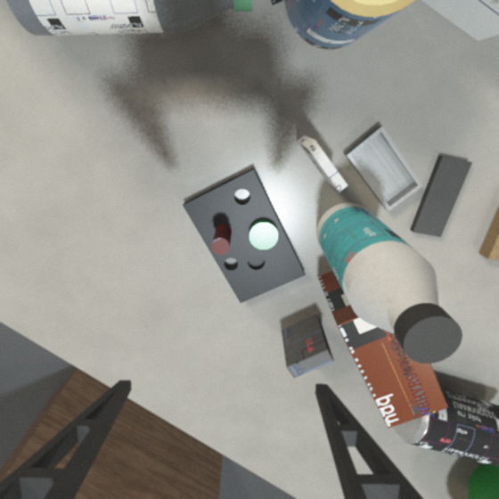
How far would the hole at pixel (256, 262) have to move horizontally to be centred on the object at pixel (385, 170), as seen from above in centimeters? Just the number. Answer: 14.6
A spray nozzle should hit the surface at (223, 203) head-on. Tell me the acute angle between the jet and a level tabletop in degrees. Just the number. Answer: 90
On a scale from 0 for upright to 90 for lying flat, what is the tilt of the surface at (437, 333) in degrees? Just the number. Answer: 90
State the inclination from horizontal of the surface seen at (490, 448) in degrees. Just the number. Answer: 12
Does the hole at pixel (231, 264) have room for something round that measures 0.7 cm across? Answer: yes
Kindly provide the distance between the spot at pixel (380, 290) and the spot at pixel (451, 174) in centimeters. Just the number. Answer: 17.5
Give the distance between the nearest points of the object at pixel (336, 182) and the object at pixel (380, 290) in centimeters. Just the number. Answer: 2.9
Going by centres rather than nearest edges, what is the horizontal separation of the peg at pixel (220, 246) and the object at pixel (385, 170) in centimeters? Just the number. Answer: 15.8
